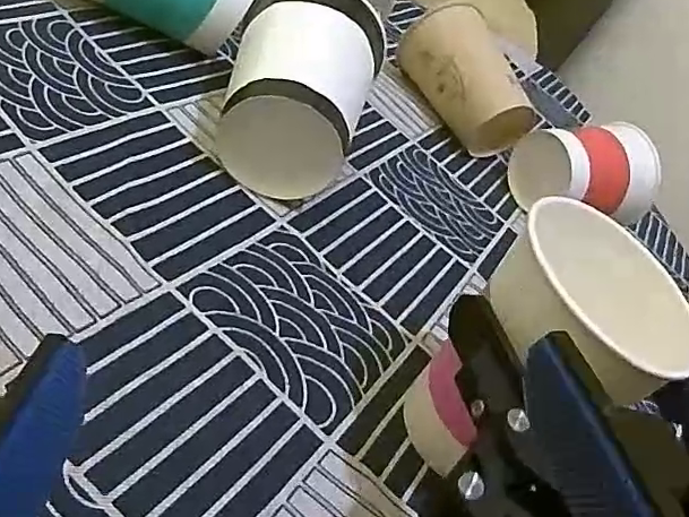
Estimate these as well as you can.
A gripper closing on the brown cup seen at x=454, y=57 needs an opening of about 5.6 centimetres.
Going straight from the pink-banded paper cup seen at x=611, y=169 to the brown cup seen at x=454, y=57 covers 12.5 centimetres.
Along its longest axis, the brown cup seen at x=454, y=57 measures 10.2 centimetres.
